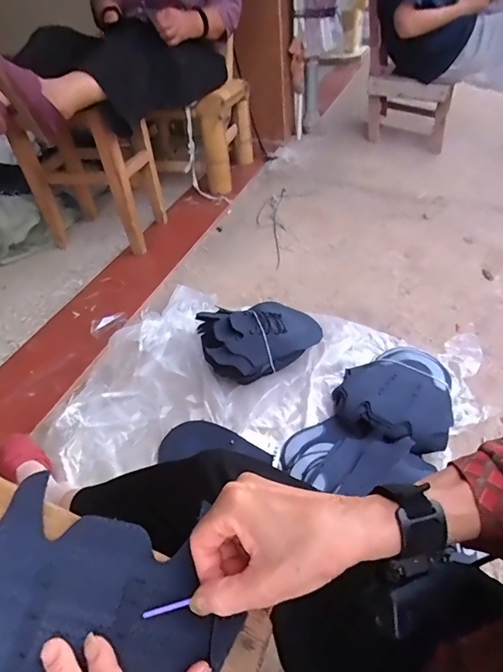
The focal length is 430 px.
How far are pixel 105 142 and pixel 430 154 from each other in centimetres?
129.7

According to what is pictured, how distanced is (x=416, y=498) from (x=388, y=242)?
3.807ft

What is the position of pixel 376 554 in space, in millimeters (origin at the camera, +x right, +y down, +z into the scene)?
(81, 141, 277)

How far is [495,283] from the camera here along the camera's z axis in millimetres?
1181

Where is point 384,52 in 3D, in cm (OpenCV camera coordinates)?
(51.1, -108.8, 164.5)

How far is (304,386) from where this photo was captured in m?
0.94

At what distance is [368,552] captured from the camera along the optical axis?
27.5cm

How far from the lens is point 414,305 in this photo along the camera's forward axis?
1.12m

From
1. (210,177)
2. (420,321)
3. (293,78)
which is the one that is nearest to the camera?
(420,321)

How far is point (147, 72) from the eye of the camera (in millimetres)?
1139

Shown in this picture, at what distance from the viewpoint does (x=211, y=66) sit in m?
1.25

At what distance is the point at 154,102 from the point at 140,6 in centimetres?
30.7

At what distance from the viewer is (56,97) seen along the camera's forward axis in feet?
3.08

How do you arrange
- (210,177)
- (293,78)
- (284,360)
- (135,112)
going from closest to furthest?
1. (284,360)
2. (135,112)
3. (210,177)
4. (293,78)

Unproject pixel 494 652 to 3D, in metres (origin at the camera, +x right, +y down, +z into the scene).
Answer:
(0.166, 0.217, 0.294)

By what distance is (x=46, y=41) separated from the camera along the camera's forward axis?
1203 millimetres

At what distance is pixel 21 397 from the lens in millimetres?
908

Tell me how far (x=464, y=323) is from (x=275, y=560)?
3.278 ft

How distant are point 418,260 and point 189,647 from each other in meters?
1.21

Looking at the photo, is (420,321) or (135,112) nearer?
(420,321)

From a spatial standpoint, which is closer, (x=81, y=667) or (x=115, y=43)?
(x=81, y=667)

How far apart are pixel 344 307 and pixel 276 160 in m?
0.83
